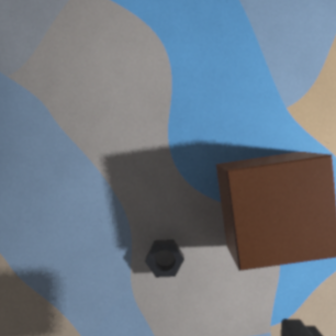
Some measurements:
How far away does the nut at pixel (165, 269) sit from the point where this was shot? 20.0cm
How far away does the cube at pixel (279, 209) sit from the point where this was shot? 16.3cm
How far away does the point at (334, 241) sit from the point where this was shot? 16.3cm
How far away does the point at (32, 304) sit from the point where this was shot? 20.8cm
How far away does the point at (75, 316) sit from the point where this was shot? 20.8cm
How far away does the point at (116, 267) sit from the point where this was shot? 20.6cm
